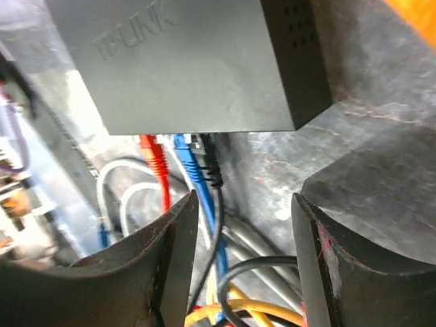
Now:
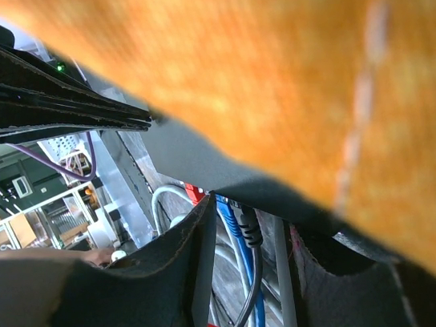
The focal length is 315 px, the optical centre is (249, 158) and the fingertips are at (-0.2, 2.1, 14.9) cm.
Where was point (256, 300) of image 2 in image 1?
[218, 248]
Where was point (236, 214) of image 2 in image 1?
[197, 157]
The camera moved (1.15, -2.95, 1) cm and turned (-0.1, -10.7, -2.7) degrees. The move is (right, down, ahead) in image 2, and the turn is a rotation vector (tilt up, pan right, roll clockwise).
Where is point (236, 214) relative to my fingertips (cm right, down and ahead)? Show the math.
In image 1: (197, 157)
Lens distortion: small
Corrected for the turn = (197, 157) rotated by (0.1, 10.7, 2.7) degrees = (256, 155)
Shift in y = 155 - 214 = -59 px
Pixels from centre = 155 - 158 = -3 px
Depth = (focal length * move down - pixels from centre * move ahead) / shift = (315 * (-2.95) - (-3) * 1) / (-59) = (-929.25 - (-3)) / (-59) = -926.25 / (-59) = 15.7 cm
Right of the camera = (x - centre x) * depth / focal length = (236 - 249) * 15.7 / 315 = -0.6 cm
Down from the camera = (y - centre y) * depth / focal length = (214 - 158) * 15.7 / 315 = 2.8 cm
From the fingertips = (right, down, depth) - fingertips = (-0.6, 2.8, 15.7) - (-0.2, 2.1, 14.9) = (-0.4, 0.7, 0.8) cm
Between the fingers? maybe
